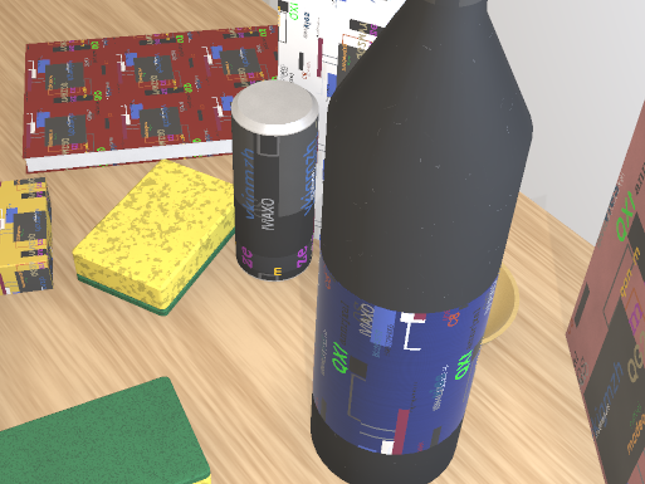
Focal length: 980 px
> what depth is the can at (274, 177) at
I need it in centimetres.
Roughly 59.3cm.
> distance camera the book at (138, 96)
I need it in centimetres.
Roughly 78.0cm.
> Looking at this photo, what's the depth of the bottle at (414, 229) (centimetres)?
Roughly 40.6cm.
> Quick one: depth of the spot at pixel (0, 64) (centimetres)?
Roughly 83.1cm.
